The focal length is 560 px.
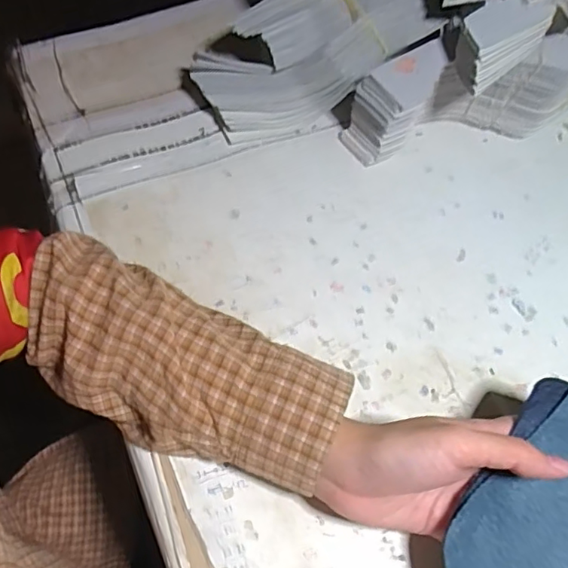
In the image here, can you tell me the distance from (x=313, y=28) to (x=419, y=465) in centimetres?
34.1

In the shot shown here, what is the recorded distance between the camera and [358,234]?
0.43 meters

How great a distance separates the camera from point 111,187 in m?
0.43

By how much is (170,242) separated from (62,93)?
194 millimetres

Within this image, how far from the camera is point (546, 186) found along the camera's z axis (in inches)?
18.83

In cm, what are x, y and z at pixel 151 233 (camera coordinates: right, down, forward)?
(-10.1, -3.7, 41.3)

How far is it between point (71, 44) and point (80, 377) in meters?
0.36

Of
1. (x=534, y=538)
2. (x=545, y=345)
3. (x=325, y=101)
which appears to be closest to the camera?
(x=534, y=538)

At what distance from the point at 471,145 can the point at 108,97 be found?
1.011ft

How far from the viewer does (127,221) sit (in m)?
0.42

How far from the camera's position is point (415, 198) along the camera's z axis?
456 mm

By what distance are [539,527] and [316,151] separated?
0.31 m

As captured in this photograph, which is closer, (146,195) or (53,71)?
(146,195)

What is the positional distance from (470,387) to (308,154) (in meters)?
0.22

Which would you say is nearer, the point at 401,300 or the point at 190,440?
the point at 190,440

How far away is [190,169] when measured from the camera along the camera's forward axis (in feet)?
1.49

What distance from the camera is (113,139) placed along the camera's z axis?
45.4 centimetres

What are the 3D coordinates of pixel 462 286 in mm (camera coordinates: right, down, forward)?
(125, 3, 420)

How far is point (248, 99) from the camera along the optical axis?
1.542 feet

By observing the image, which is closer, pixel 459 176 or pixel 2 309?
pixel 2 309

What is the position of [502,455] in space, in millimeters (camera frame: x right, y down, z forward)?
(101, 81, 272)

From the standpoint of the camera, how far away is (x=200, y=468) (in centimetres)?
33.0

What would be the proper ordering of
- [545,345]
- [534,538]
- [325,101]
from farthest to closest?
[325,101], [545,345], [534,538]
